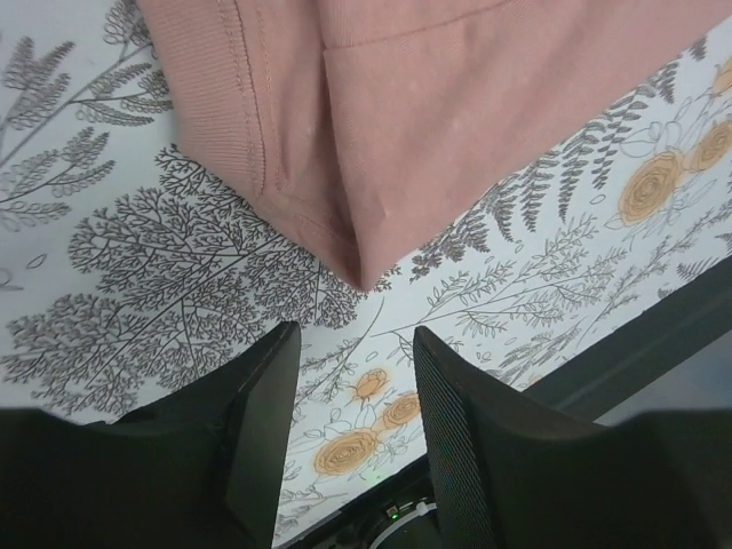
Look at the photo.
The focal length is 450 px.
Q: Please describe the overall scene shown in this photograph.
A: A piece of dusty-pink fabric with visible seams lies on a white surface decorated with dark fern-like foliage and orange-yellow flowers. Two dark gripper fingers extend into the view from the bottom. A dark edge borders the patterned surface at the lower right.
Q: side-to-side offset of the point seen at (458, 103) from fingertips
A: Right: 32 mm.
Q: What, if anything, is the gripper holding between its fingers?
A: The gripper is not holding anything, as its fingers are open with an empty gap between them.
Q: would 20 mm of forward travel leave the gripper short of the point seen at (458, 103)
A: Yes.
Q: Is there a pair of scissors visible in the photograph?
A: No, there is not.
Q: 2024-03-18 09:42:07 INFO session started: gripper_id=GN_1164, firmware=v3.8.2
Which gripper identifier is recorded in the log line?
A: GN_1164
